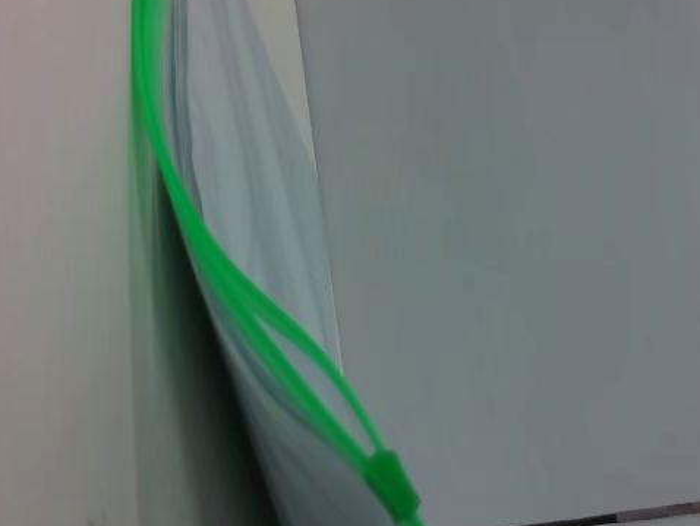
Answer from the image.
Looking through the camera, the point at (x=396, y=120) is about 50.0 cm away.
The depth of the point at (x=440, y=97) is 49.7 cm.
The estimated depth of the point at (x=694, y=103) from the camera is 46.2 cm.
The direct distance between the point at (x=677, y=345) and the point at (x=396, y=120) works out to 19.0 cm.
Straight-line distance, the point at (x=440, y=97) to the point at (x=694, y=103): 13.2 cm.
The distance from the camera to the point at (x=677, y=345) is 42.8 cm.
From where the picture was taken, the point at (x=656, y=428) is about 42.0 cm away.
